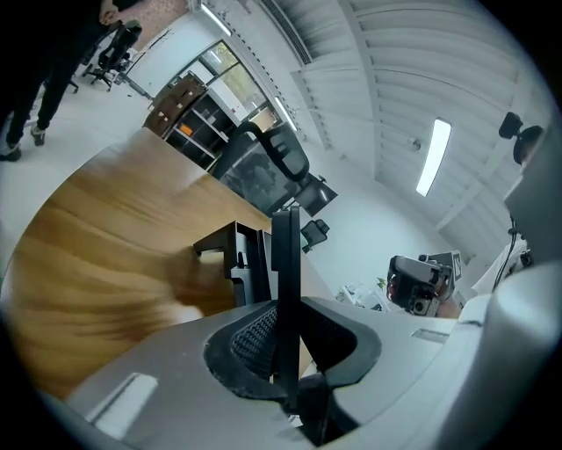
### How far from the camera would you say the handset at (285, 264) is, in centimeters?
Roughly 9.5 cm from the viewpoint.

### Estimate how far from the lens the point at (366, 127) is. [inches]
69.5 in, roughly.

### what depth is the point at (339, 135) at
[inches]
It's roughly 102.2 in from the lens.

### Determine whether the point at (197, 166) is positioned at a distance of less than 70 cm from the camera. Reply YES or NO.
YES

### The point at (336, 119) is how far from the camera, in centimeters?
Somewhere near 221.9 cm.

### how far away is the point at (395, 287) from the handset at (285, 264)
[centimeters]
It comes to 22.1 cm.

